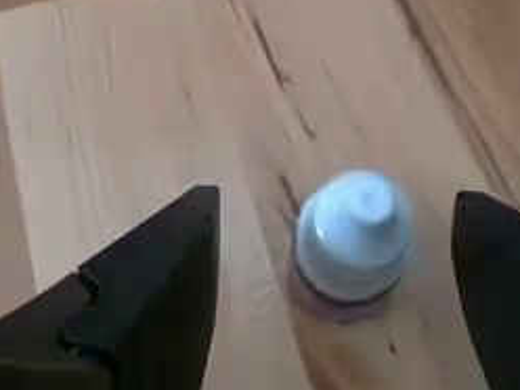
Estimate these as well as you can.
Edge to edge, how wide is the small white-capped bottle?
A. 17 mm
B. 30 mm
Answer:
A. 17 mm
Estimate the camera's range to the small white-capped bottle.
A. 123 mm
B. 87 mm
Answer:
B. 87 mm
